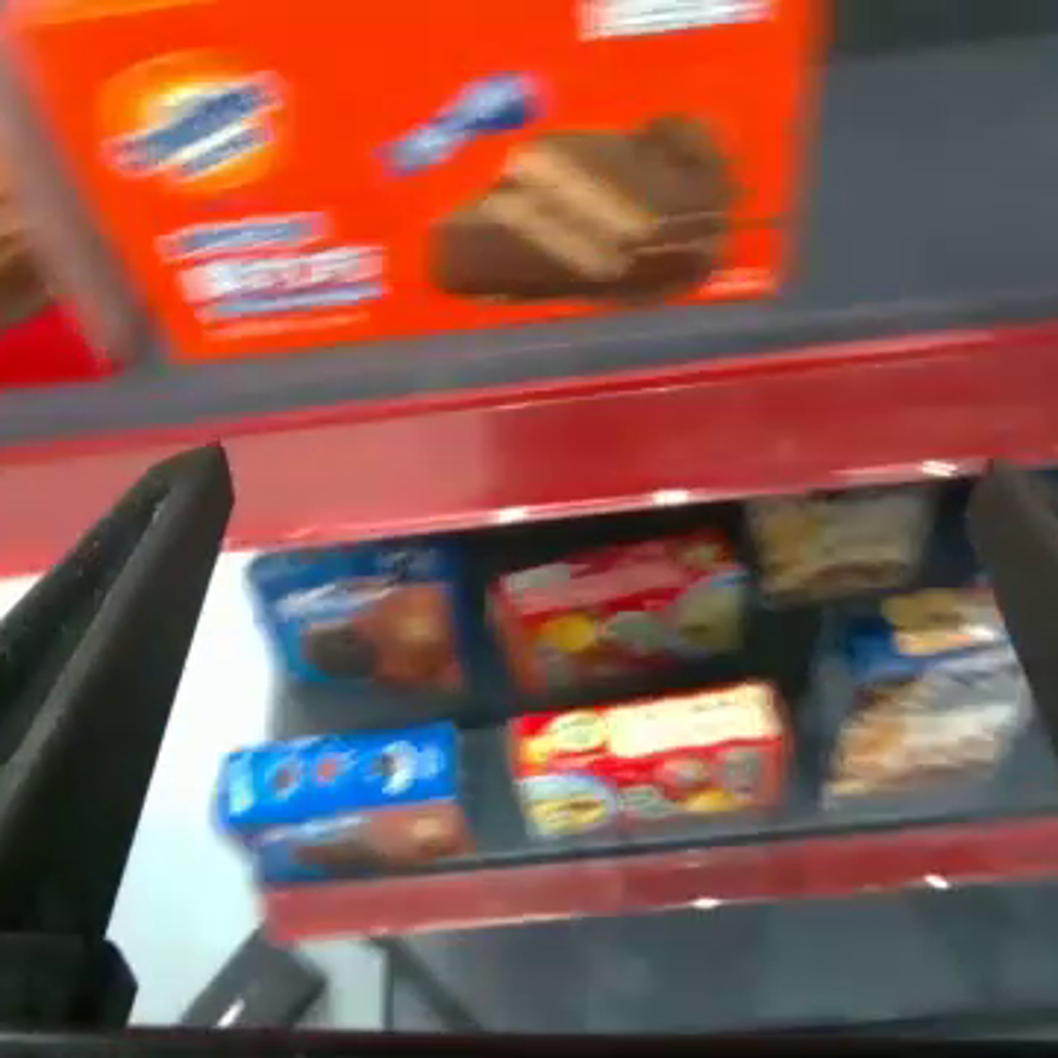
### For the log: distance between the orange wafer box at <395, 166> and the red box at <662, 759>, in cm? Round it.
about 41 cm

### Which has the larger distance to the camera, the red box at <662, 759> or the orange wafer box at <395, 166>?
the red box

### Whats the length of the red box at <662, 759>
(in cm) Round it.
about 16 cm

